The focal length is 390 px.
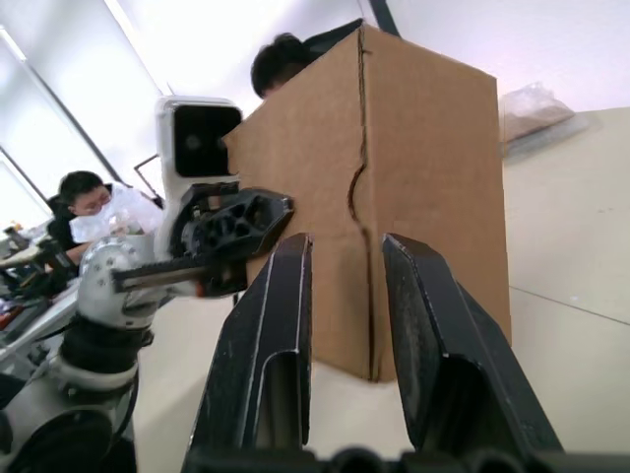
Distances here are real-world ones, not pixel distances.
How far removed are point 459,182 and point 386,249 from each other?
48 millimetres

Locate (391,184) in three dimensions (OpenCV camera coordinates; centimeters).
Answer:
(2.2, -1.3, 10.6)

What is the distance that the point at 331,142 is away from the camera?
0.116 meters

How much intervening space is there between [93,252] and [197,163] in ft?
0.404

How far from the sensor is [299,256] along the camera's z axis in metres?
0.079

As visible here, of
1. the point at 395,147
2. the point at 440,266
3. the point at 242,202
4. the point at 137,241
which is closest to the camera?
the point at 440,266

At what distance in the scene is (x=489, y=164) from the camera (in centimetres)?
13.5

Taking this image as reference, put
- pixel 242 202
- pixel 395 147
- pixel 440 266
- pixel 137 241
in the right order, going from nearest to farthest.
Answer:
pixel 440 266
pixel 395 147
pixel 242 202
pixel 137 241

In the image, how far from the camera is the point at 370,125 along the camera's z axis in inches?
4.04

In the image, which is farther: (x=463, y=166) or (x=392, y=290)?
(x=463, y=166)

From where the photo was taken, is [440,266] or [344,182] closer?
[440,266]

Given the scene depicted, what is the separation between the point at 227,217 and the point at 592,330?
280 millimetres

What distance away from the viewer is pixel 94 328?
287 mm

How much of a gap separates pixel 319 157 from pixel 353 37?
0.035 m

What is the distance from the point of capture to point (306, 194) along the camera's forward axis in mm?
132

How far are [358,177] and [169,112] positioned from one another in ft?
0.486

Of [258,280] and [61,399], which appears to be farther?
[61,399]

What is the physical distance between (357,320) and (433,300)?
0.143 ft

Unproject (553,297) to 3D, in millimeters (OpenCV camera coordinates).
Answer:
(209, 57, 326)

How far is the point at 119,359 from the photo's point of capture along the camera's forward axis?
0.296 meters

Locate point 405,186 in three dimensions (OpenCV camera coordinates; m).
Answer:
(0.027, -0.012, 0.108)

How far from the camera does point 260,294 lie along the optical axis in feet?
0.229

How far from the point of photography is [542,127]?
0.573 metres
